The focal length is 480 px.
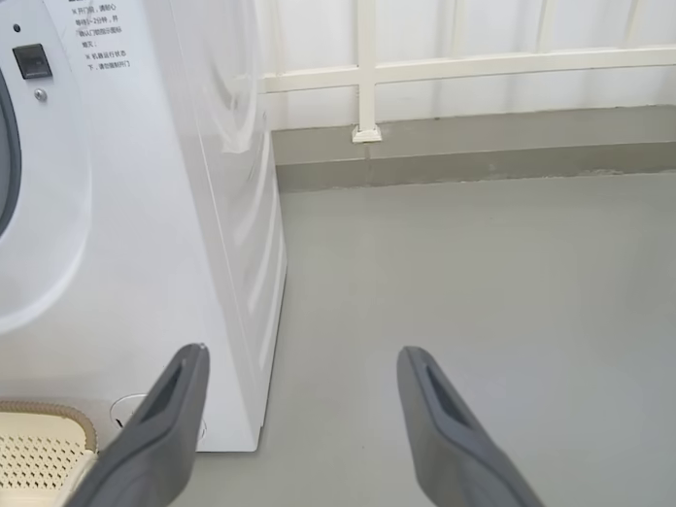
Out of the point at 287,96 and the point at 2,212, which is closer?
the point at 2,212

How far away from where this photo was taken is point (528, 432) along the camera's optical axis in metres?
0.549

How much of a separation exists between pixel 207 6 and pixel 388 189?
2.489ft

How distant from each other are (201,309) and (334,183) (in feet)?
2.292

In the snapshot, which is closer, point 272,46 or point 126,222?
point 126,222

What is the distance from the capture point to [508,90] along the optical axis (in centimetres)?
116.0

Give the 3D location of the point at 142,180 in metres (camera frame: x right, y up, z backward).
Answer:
(-0.144, 0.054, -0.336)

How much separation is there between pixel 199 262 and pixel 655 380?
1.863 ft

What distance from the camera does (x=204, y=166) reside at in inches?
14.73

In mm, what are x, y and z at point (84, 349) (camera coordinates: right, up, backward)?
(-244, -92, -428)

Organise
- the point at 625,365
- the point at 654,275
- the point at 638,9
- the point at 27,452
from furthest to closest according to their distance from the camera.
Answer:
the point at 638,9
the point at 654,275
the point at 625,365
the point at 27,452

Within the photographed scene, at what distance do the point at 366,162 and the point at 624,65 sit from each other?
572 millimetres

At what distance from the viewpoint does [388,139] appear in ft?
3.639

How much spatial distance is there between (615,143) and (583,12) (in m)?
0.277

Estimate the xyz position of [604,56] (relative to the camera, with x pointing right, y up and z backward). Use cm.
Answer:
(55.1, 40.8, -104.7)

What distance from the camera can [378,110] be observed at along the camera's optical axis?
3.827ft

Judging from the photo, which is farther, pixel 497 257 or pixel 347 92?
pixel 347 92

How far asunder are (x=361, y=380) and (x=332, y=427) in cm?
8.4

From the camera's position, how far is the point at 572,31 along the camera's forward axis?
1.053 meters

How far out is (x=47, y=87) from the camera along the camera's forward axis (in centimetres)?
31.6

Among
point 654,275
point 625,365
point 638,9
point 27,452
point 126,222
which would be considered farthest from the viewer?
point 638,9

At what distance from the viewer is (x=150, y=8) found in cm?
28.6

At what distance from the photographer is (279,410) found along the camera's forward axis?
585 mm
